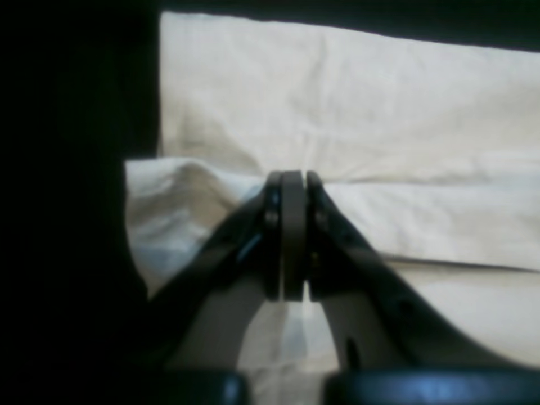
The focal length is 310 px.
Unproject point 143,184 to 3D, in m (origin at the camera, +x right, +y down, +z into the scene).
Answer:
(-0.052, -0.008, 0.130)

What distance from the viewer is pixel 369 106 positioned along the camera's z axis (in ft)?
0.428

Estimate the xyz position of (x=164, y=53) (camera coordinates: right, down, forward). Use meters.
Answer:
(-0.045, -0.063, 0.133)

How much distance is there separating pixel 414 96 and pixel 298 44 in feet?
0.180

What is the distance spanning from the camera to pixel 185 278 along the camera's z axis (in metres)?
0.069

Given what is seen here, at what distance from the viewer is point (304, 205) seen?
9.8 cm

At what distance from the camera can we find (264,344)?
0.412 ft

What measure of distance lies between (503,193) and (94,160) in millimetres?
178

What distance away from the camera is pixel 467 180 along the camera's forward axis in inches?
5.16

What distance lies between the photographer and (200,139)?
0.428 feet

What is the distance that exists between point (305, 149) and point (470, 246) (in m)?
0.084

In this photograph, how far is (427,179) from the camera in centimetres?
13.2

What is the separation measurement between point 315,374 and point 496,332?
0.276 feet

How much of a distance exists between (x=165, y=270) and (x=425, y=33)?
0.502 feet

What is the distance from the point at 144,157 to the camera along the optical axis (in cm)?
13.2

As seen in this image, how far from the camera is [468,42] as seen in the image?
0.436 feet

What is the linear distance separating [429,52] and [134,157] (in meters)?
0.136

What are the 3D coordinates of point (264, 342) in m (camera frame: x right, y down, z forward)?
(-0.002, 0.058, 0.126)
